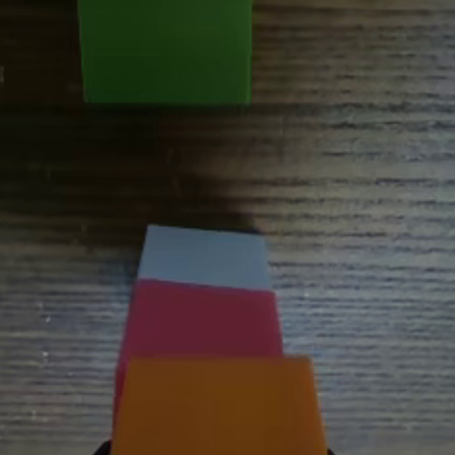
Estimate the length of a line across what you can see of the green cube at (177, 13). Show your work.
Actual size ≈ 2.5 cm
Edges: (80, 13), (250, 13)
Size in the image = 250 - 80 = 170 px
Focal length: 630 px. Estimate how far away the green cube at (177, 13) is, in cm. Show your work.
Depth = focal length × actual size / size in the image = 630 × 2.5 / 170 = 9.3 cm
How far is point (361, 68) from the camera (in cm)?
12.3
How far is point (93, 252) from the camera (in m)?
0.141
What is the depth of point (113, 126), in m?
0.128
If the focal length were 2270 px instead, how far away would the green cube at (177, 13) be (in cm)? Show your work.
Depth = focal length × actual size / size in the image = 2270 × 2.5 / 170 = 33.4 cm
